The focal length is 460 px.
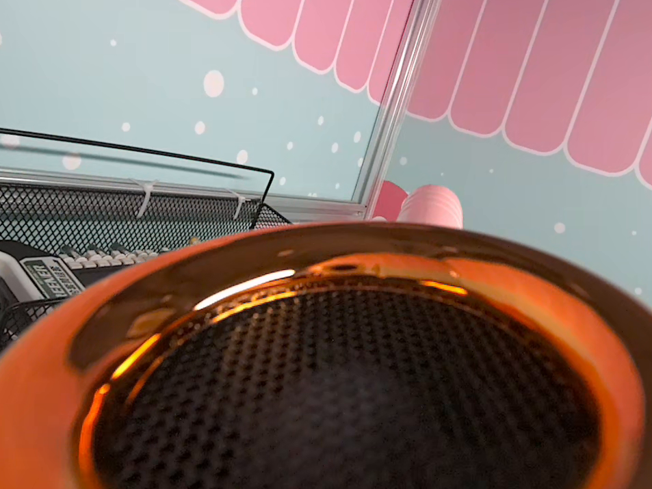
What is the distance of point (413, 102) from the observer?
85.2 centimetres

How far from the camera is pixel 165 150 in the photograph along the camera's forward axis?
54.3cm

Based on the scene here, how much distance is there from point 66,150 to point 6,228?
0.315 feet

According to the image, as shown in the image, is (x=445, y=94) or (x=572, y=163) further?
(x=445, y=94)

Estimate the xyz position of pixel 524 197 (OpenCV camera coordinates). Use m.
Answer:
(0.335, -0.076, 0.749)

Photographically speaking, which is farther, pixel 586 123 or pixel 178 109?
pixel 586 123

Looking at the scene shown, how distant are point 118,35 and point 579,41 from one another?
66.6 cm

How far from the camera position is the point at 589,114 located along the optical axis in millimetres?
689

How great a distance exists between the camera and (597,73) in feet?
2.234

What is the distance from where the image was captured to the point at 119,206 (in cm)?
46.8

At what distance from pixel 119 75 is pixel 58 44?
0.061 metres

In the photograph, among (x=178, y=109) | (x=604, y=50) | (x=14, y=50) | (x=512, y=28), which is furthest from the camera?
(x=512, y=28)

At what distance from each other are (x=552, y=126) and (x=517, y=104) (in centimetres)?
6.8

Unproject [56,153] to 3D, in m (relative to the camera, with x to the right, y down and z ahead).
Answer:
(-0.257, -0.083, 0.450)

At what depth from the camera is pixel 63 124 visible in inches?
17.49

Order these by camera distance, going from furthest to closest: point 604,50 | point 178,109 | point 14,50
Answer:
point 604,50, point 178,109, point 14,50

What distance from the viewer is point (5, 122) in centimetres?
40.7

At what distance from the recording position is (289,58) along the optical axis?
2.103 feet

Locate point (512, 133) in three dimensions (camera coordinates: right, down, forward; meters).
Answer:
(0.320, -0.178, 0.754)

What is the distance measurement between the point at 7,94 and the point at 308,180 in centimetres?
44.7

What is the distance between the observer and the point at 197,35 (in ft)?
1.707

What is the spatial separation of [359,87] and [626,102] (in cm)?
42.2

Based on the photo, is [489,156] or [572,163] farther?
[489,156]
